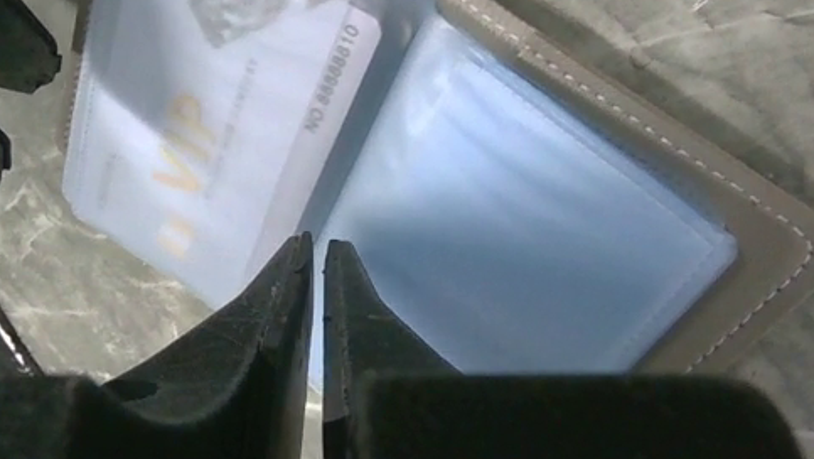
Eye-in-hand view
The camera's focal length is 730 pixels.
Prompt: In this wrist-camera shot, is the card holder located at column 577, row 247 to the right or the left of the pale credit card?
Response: right

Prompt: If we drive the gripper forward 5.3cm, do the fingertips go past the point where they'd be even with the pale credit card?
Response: yes

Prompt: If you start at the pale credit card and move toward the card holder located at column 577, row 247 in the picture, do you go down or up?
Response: down

